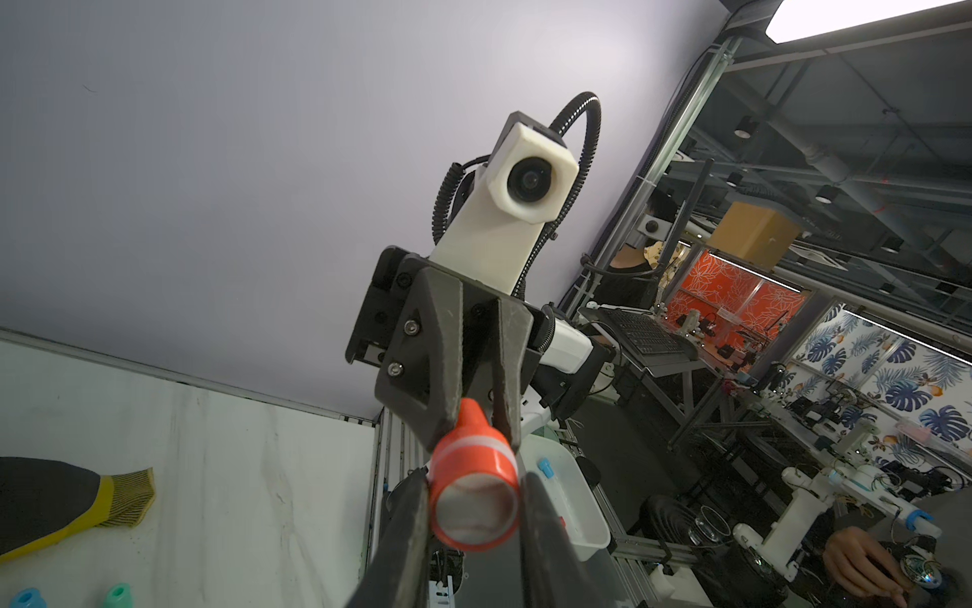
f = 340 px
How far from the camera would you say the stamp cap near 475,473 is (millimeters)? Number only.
83
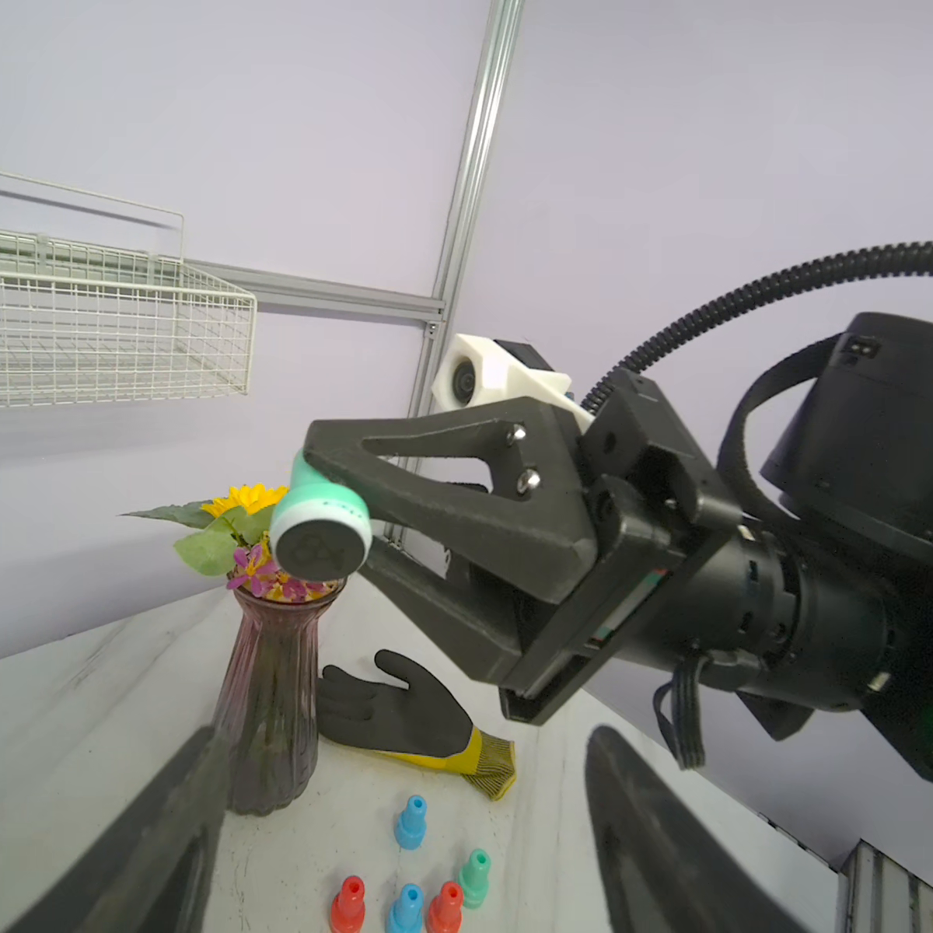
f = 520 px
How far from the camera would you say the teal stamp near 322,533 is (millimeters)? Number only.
132
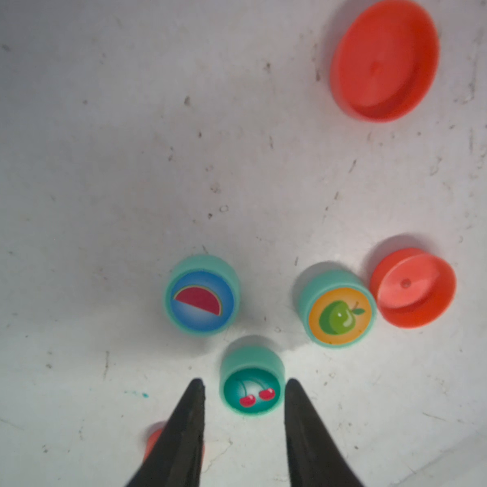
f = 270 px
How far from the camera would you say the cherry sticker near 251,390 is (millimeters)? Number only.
105
